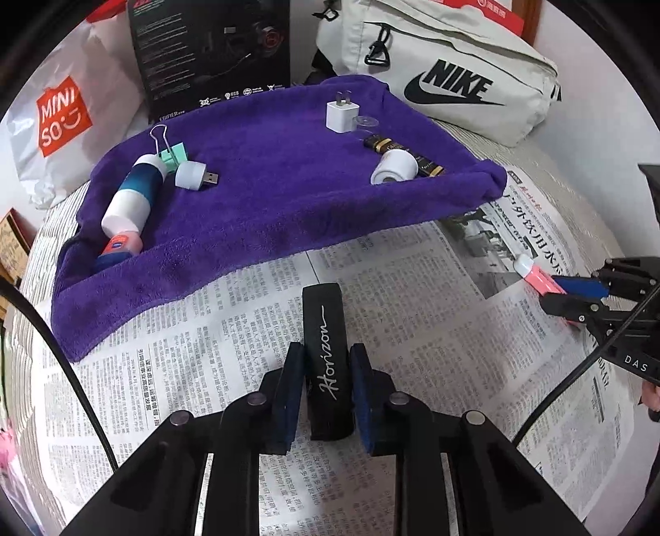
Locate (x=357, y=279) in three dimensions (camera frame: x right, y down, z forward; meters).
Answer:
(0.018, -0.005, 0.150)

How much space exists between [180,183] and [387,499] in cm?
24.5

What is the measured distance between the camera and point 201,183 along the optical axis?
17.1 cm

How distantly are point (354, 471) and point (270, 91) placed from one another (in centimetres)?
34.1

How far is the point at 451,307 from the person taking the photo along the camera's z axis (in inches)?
5.60

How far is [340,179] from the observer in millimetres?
187

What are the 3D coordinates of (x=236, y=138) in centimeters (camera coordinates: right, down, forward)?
(-9.3, -15.5, 22.0)

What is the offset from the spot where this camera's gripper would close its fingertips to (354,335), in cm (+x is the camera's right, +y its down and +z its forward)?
(1.5, -0.9, 0.3)

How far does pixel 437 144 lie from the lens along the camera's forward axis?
7.51 inches

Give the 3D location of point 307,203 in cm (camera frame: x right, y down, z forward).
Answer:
(-1.0, -4.3, 12.7)

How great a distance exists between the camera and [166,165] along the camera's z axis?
0.612 feet

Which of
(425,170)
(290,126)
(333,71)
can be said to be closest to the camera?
(425,170)

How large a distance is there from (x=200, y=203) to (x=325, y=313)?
13.3 cm

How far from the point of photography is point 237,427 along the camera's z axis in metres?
0.061

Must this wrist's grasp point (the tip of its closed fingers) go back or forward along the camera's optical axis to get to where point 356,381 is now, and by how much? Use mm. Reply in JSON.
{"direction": "back", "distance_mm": 36}

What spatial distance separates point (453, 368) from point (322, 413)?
0.250 feet

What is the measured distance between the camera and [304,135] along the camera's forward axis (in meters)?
0.222

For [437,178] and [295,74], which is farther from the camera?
[295,74]

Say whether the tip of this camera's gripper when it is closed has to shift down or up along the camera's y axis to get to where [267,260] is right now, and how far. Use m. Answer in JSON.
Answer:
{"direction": "up", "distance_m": 0.051}

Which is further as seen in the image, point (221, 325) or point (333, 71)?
point (333, 71)

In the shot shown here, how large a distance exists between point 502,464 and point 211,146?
1.005 feet

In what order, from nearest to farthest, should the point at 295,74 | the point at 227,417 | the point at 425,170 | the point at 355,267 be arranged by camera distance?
the point at 227,417 < the point at 355,267 < the point at 425,170 < the point at 295,74

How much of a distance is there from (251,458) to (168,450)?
2.5 centimetres

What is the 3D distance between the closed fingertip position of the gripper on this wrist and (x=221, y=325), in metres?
0.060

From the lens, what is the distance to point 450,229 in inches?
6.80

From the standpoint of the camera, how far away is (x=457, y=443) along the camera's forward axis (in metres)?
0.060
